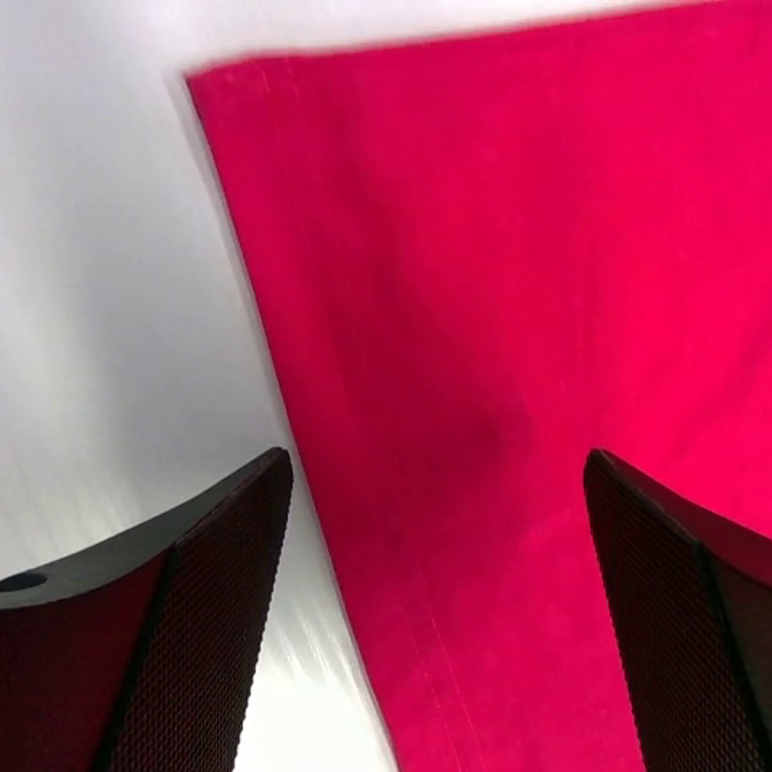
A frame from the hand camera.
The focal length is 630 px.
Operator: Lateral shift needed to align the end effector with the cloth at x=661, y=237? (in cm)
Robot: right 6.5 cm
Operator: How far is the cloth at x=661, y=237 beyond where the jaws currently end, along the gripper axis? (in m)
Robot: approx. 0.069 m
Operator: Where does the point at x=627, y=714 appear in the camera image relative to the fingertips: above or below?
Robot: below
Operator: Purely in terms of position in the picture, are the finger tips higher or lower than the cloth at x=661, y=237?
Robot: lower
